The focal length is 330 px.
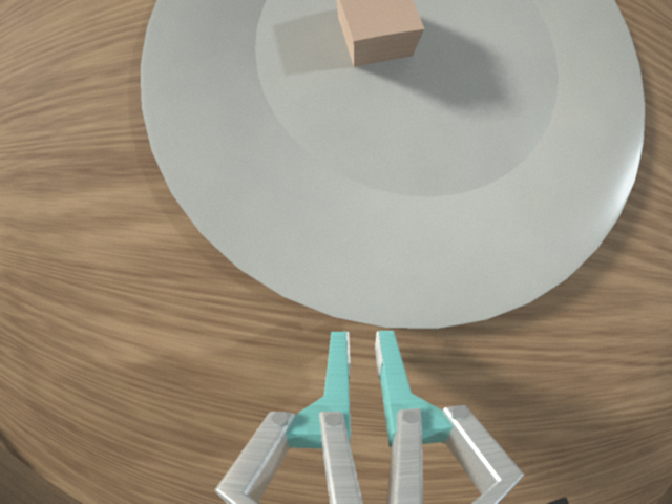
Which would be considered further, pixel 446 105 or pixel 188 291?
pixel 188 291

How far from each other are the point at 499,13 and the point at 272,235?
0.461 ft

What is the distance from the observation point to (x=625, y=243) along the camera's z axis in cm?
12.5

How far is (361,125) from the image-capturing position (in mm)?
120

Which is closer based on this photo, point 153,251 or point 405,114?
point 405,114

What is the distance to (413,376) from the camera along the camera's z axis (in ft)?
0.469

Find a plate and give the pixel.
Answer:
(397, 149)

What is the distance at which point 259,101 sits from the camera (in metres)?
0.120

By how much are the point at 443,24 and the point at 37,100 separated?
0.761ft

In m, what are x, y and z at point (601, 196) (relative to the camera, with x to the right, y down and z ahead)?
(0.116, -0.024, 0.109)

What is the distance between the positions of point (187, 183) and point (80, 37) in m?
0.133

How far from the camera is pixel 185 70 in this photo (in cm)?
11.1

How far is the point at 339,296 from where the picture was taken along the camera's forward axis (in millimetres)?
122

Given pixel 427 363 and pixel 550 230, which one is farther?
pixel 427 363

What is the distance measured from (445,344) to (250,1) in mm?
177

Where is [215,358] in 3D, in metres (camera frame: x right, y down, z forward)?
(-0.059, 0.052, 0.147)

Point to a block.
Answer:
[379, 29]

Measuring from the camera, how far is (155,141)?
0.114 m

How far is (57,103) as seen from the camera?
0.127 meters
